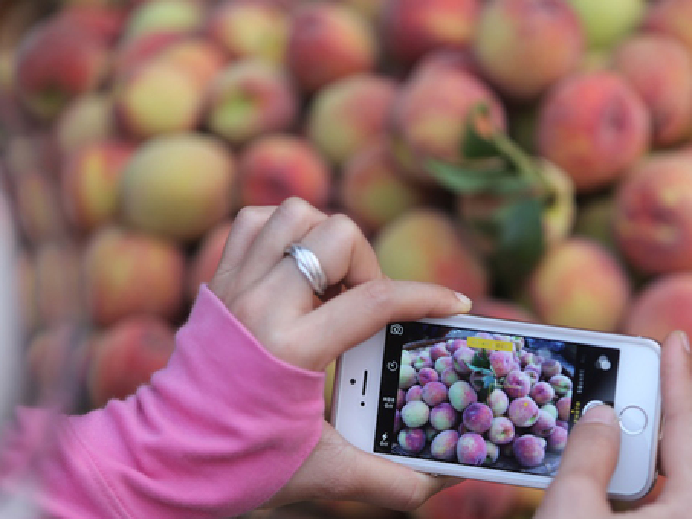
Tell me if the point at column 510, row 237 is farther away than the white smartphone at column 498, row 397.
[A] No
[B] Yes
[B] Yes
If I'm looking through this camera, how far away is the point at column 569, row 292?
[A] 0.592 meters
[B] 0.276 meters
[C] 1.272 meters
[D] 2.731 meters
[A] 0.592 meters
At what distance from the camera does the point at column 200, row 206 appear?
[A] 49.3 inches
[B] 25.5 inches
[B] 25.5 inches
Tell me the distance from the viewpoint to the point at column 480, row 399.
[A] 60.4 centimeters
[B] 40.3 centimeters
[B] 40.3 centimeters
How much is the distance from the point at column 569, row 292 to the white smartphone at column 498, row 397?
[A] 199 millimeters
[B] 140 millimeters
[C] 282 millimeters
[A] 199 millimeters
